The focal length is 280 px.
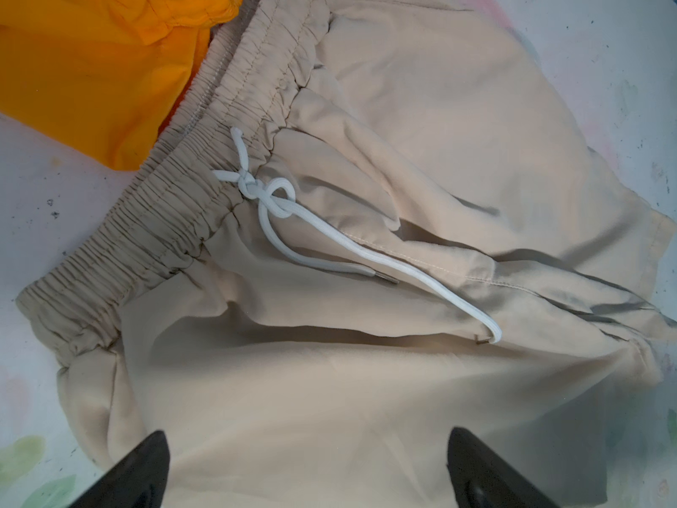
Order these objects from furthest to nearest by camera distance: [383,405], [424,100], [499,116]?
1. [499,116]
2. [424,100]
3. [383,405]

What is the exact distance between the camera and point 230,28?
18.4 cm

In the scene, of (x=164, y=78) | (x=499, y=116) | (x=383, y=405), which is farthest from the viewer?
(x=499, y=116)

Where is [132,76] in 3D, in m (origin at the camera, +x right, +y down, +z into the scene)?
(-0.112, -0.089, 0.149)

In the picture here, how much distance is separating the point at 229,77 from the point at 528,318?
0.28 m

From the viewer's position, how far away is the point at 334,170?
19.3cm

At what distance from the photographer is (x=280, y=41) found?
0.657ft

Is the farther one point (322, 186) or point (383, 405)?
point (383, 405)

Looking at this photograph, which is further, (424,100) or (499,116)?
(499,116)

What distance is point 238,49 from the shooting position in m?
0.18

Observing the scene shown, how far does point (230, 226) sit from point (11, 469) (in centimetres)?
16.5

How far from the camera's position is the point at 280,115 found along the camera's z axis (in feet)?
0.64

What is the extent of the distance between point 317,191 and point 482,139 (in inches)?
7.61

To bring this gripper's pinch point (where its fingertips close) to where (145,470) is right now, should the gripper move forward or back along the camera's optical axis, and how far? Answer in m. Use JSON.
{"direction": "back", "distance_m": 0.021}

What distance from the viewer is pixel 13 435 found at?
0.407ft

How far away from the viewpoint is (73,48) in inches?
5.42

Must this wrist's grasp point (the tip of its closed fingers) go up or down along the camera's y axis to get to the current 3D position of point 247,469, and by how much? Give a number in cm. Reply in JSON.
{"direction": "down", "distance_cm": 6.9}

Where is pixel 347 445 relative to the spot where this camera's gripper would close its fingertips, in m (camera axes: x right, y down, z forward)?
(0.017, 0.071, 0.109)

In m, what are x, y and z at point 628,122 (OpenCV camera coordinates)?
(0.354, -0.150, 0.410)

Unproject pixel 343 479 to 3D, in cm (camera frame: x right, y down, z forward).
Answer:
(0.3, 15.2, 19.7)

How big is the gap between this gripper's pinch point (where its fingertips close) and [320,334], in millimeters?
91

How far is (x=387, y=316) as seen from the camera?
0.19m

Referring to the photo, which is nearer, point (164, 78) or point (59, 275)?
point (59, 275)

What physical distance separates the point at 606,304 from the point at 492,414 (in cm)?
17.7

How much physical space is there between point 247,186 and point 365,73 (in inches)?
5.52

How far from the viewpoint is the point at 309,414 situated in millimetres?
180

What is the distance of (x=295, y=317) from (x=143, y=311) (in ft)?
0.26
